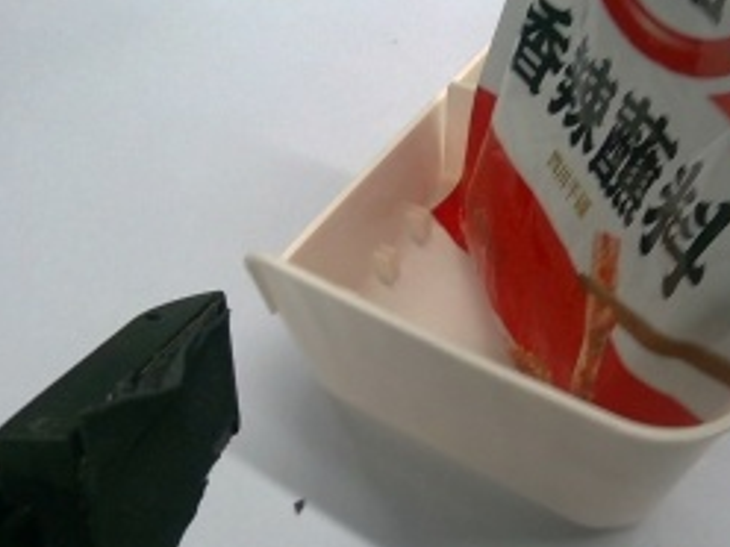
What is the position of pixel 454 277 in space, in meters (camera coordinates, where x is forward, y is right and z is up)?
(0.268, 0.039, -0.002)

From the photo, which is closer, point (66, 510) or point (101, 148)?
point (66, 510)

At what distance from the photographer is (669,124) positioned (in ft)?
0.469

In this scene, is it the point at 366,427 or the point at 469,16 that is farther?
the point at 469,16

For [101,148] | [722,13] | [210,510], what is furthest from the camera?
[101,148]

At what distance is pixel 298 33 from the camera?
16.17 inches

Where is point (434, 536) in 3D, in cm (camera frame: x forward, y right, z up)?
(20.5, 2.3, -8.6)

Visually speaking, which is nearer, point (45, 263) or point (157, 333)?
point (157, 333)

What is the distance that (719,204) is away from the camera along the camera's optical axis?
12.6cm

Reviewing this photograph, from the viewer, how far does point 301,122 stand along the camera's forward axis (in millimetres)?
354

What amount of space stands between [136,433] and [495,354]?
0.618 ft

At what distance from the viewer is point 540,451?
15.7 cm

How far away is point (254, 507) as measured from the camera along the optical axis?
0.221 m

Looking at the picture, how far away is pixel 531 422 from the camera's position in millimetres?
144

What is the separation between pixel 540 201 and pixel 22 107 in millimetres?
323

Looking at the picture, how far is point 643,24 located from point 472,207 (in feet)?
0.347

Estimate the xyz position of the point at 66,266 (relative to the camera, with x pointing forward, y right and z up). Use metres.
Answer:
(0.308, -0.132, 0.003)

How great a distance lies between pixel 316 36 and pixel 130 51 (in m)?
0.114

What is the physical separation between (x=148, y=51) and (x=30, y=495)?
0.397m

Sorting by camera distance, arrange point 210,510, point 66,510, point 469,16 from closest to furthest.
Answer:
point 66,510 < point 210,510 < point 469,16

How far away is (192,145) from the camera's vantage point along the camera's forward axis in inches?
13.87

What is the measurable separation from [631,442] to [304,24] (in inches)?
14.26

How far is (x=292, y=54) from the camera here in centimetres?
39.7
